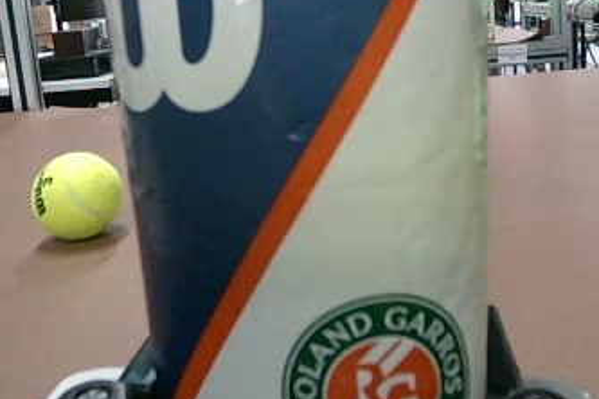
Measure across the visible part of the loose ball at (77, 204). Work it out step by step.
Physical size ≈ 6.9 cm
Opposite edges: (77, 151), (77, 239)
Size in pixels = 239 - 151 = 88 px
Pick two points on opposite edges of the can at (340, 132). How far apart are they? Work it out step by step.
Physical size ≈ 5.9 cm
Opposite edges: (125, 135), (486, 130)
Size in pixels = √((486 - 125)² + (135 - 130)²) = 361 px
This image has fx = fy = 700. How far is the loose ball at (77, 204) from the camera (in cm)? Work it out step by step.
Depth = focal length · physical size / size in pixels = 700 · 6.9 / 88 = 54.9 cm
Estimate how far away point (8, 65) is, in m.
1.165
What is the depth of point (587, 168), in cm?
65.1
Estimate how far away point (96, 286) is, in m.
0.454
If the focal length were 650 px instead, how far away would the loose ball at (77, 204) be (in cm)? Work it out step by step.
Depth = focal length · physical size / size in pixels = 650 · 6.9 / 88 = 51.0 cm
